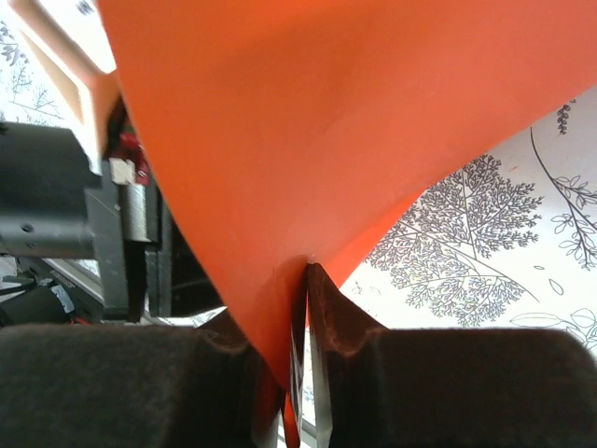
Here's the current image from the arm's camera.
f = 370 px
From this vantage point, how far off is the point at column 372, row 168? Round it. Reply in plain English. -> The depth of the point at column 372, row 168 is 6 in.
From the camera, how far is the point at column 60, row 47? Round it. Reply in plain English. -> Judging by eye, the point at column 60, row 47 is 4 in from the camera.
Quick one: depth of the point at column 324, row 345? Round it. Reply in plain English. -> The estimated depth of the point at column 324, row 345 from the camera is 3 in.
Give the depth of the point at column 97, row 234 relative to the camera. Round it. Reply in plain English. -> The depth of the point at column 97, row 234 is 5 in.
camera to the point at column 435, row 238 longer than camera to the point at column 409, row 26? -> Yes.
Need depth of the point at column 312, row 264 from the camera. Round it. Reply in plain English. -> The distance between the camera and the point at column 312, row 264 comes out to 5 in.
